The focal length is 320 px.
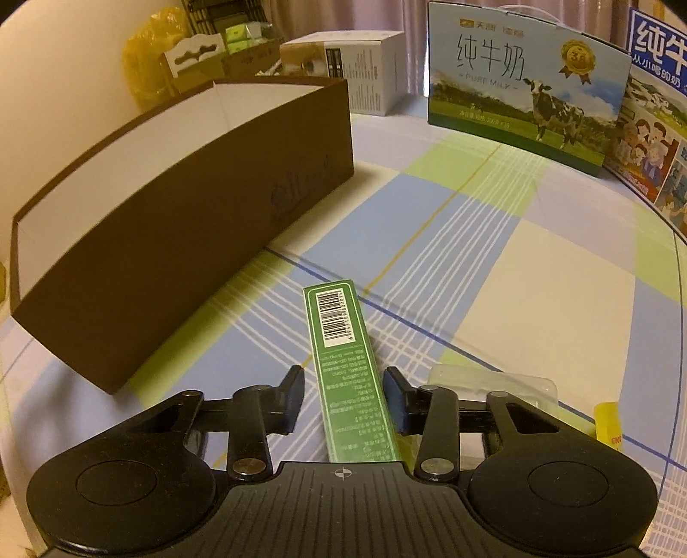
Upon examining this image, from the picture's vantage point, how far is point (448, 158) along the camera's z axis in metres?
0.364

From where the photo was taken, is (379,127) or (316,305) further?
(379,127)

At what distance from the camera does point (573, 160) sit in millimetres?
337

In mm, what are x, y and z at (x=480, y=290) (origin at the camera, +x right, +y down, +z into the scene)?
(109, -4, 240)

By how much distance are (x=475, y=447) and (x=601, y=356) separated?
5.46 inches

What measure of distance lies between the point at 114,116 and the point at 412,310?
1.761m

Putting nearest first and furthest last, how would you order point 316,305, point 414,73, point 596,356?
point 316,305, point 596,356, point 414,73

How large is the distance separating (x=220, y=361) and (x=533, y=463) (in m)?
0.215

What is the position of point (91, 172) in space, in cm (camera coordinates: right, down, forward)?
(-31.8, -15.5, 28.8)

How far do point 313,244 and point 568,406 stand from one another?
248 mm

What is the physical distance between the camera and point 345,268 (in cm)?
26.7

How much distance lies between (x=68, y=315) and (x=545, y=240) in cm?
40.1

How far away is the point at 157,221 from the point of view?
187mm

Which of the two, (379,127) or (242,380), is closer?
(242,380)

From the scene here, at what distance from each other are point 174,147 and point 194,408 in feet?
1.423

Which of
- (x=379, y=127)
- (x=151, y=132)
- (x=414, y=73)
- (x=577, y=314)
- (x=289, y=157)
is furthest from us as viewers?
(x=414, y=73)

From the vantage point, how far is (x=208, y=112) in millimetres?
388

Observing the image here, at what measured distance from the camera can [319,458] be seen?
0.574 feet

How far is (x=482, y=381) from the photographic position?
0.195m

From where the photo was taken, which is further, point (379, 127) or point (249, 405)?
point (379, 127)

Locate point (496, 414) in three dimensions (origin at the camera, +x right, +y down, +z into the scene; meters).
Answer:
(0.041, 0.032, 0.075)

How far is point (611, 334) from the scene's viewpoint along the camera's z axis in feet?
0.647

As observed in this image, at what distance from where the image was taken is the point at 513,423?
0.223ft
